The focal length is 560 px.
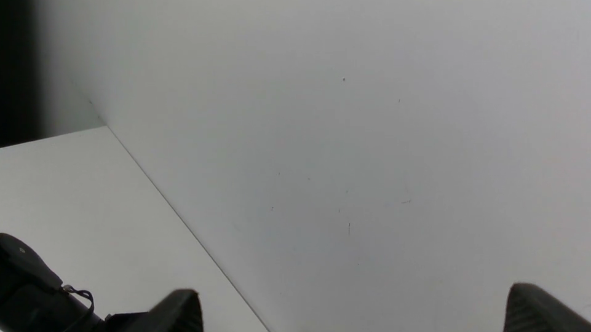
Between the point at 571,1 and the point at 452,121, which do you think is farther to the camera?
the point at 452,121

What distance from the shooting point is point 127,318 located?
489 millimetres

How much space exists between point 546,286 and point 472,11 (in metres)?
0.198

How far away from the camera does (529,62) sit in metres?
0.351

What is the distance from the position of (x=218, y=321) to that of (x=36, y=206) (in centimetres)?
29.1

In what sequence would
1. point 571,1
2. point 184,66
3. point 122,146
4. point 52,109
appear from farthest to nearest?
point 52,109 → point 122,146 → point 184,66 → point 571,1

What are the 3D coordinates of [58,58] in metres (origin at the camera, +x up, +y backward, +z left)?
(0.188, -1.025, 0.415)

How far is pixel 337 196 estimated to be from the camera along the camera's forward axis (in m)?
0.531

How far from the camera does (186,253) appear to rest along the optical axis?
76.2 cm

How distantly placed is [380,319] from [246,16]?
12.88 inches

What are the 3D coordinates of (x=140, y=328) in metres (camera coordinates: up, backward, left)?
(-0.028, -0.098, 0.027)

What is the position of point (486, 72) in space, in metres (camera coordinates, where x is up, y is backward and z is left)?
(0.064, -0.376, -0.131)

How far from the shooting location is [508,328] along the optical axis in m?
0.113

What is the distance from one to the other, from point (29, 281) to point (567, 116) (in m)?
0.437

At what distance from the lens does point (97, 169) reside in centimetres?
84.9

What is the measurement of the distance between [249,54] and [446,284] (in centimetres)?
30.3

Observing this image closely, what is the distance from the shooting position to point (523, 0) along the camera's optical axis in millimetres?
345

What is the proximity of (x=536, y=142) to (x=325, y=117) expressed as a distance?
20.7 centimetres

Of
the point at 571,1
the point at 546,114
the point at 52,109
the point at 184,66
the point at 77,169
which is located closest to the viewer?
the point at 571,1

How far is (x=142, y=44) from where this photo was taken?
0.757m

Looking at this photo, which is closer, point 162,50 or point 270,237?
point 270,237

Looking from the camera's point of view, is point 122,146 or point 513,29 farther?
point 122,146

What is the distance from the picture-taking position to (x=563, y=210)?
1.168 feet
